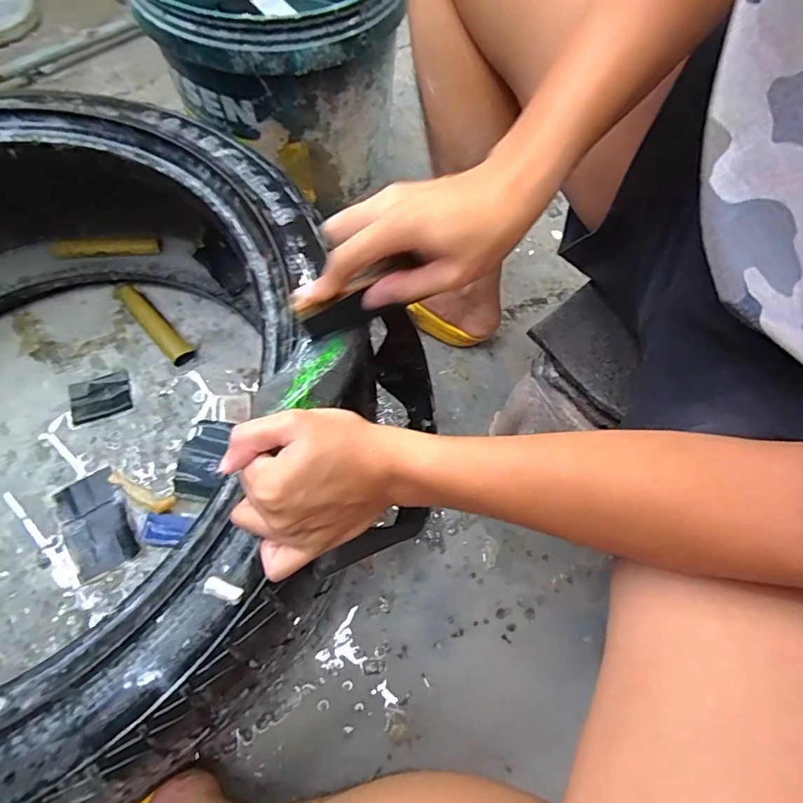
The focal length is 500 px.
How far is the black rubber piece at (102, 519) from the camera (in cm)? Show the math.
Edge pixels: (77, 480), (115, 569)
Actual size ≈ 11.1 cm
Size in pixels = √((115 − 77)² + (569 − 480)²) = 97 px
Depth = focal length × actual size / size in pixels = 500 × 11.1 / 97 = 57.2 cm
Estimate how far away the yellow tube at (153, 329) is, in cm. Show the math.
Edge pixels: (117, 286), (188, 362)
Actual size ≈ 14.1 cm
Size in pixels = √((188 − 117)² + (362 − 286)²) = 104 px
Depth = focal length × actual size / size in pixels = 500 × 14.1 / 104 = 67.8 cm
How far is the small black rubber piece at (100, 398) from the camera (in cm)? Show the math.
Edge pixels: (70, 406), (130, 390)
Actual size ≈ 8.0 cm
Size in pixels = √((130 − 70)² + (406 − 390)²) = 62 px
Depth = focal length × actual size / size in pixels = 500 × 8.0 / 62 = 64.5 cm
